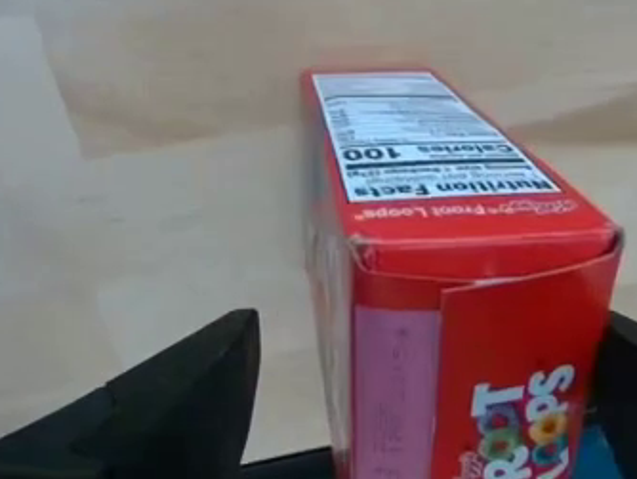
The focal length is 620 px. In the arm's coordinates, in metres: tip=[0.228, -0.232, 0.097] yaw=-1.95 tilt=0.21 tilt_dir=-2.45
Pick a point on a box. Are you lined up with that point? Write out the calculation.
Box: at (466, 252)
Going straight down, the gripper lands at: (430, 339)
Error right in the picture ≈ 0.001 m
Error up in the picture ≈ 0.024 m
Picture right, in the arm's axes = (cos(yaw), sin(yaw)) = (cos(-1.95), sin(-1.95)) = (-0.370, -0.929)
Picture up, in the arm's axes = (-sin(yaw), cos(yaw)) = (0.929, -0.370)
Move = error right × picture right + error up × picture up = 0.001 × (-0.370, -0.929) + 0.024 × (0.929, -0.370) = (0.022, -0.010) m
Goal = tip + move = (0.228, -0.232) + (0.022, -0.010) = (0.250, -0.242) m
Length of the move = √(0.022² + (-0.010)²) = 0.024 m
Lined up (within 0.02 m)? 0.024 ≥ 0.02, so no
